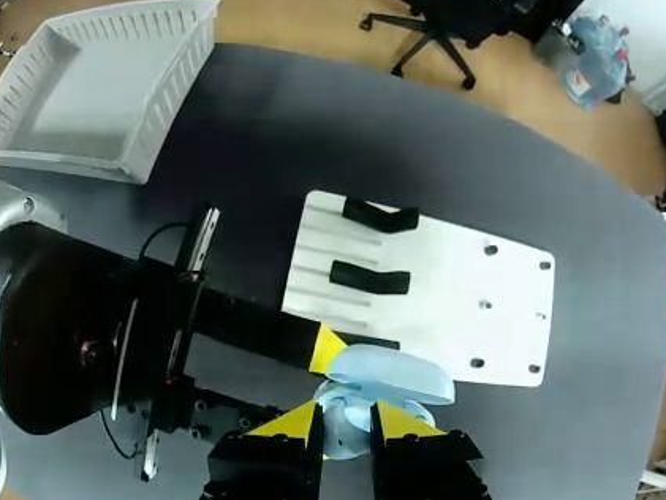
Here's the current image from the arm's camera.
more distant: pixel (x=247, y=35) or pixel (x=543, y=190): pixel (x=247, y=35)
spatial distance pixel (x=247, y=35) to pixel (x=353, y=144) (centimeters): 135
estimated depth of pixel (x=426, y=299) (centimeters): 31
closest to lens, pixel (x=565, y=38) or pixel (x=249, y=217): pixel (x=249, y=217)
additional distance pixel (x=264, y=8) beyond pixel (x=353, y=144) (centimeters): 98
